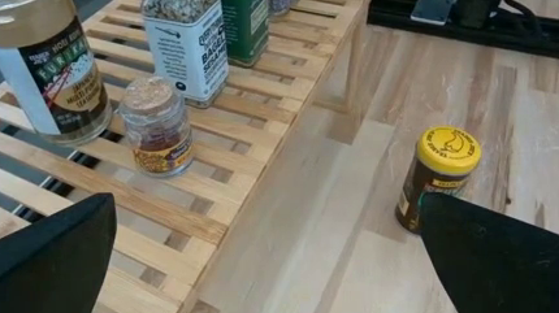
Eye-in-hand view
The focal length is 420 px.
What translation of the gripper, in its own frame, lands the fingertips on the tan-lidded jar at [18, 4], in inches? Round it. Estimate: 5 inches left, 2 inches up and 6 inches forward.
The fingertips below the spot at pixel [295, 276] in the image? No.
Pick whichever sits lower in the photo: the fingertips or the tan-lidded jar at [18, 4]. The fingertips are lower in the photo.
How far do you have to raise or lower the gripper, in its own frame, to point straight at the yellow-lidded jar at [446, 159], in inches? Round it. In the end effector's frame, the vertical correction needed to align with the yellow-lidded jar at [446, 159] is 3 inches down.
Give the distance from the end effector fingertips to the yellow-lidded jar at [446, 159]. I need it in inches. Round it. roughly 12 inches
